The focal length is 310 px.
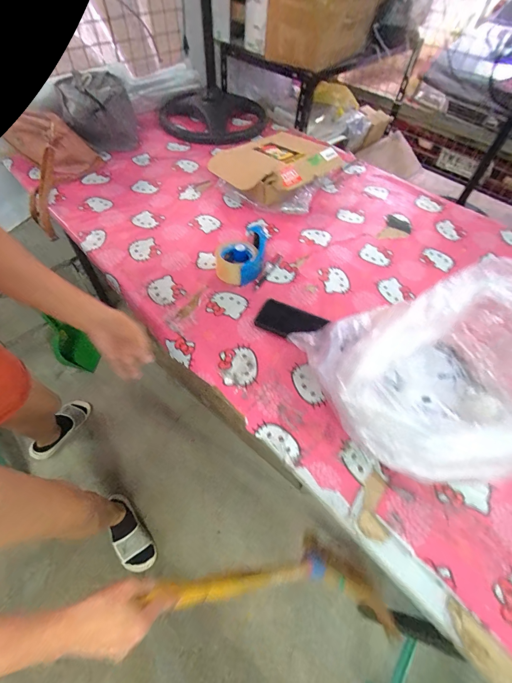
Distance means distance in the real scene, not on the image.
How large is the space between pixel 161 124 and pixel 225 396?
47.64 inches

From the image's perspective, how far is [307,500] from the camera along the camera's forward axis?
3.723 ft

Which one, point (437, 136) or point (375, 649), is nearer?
point (375, 649)

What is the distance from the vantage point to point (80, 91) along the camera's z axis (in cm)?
88.7

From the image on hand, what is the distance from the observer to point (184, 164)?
3.424 feet

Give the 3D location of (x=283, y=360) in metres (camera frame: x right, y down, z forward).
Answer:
(0.052, 0.036, 0.583)

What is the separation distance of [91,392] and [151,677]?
3.274 feet

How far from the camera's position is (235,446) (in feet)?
4.133

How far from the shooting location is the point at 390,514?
1.450 ft

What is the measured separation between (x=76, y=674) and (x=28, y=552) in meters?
0.391

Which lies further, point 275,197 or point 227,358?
point 275,197

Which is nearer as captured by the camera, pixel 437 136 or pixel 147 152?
pixel 147 152

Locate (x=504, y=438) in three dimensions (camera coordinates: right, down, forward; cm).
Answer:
(24.0, 9.3, 29.6)

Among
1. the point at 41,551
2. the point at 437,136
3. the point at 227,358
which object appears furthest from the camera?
the point at 437,136

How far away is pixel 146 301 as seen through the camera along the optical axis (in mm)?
661

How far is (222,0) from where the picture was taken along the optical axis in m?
1.183

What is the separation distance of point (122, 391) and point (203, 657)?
977 millimetres

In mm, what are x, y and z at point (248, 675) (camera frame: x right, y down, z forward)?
(-21, 979, 900)

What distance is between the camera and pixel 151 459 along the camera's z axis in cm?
123.1

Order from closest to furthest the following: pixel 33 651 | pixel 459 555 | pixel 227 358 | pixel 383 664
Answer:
pixel 33 651 < pixel 459 555 < pixel 227 358 < pixel 383 664

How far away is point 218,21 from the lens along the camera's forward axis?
1224 mm

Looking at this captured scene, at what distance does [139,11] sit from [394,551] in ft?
6.190

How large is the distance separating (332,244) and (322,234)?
4.2 cm
